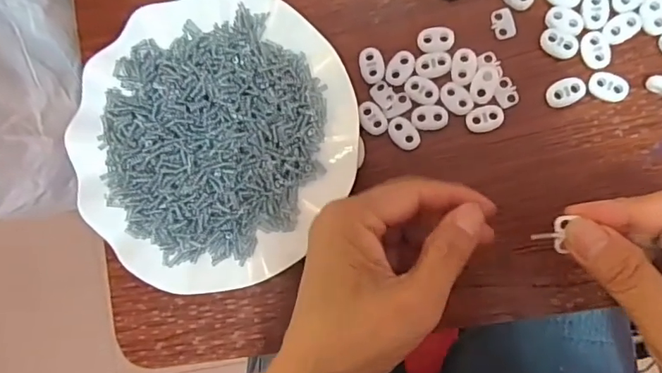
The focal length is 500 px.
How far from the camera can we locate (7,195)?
62.0 centimetres

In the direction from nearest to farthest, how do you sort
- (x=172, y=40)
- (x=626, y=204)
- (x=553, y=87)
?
(x=626, y=204)
(x=553, y=87)
(x=172, y=40)

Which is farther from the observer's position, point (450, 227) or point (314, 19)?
point (314, 19)

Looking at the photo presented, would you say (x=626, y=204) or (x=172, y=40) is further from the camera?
(x=172, y=40)

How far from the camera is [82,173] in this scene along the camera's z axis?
0.334 meters

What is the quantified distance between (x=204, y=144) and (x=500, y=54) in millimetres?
196

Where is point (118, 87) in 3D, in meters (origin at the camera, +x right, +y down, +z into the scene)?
(-0.138, -0.065, 0.338)

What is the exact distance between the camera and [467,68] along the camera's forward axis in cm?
31.1

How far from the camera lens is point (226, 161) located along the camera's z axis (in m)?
0.325

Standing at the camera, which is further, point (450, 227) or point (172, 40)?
point (172, 40)

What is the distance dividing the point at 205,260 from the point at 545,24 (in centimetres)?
25.7

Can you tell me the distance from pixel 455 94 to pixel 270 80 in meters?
0.116

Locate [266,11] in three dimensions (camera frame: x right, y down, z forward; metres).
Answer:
(-0.040, -0.109, 0.321)

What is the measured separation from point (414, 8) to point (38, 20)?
1.769ft

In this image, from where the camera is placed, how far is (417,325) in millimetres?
218

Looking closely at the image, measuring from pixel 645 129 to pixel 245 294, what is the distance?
0.268 metres

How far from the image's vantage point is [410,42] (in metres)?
0.319

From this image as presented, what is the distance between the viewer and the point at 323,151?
31.4 cm

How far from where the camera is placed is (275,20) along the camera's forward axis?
1.045 ft

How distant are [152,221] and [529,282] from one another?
24.2cm

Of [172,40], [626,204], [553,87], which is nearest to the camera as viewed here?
[626,204]

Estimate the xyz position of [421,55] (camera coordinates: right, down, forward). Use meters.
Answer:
(0.057, -0.083, 0.318)

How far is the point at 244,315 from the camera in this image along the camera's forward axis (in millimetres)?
333
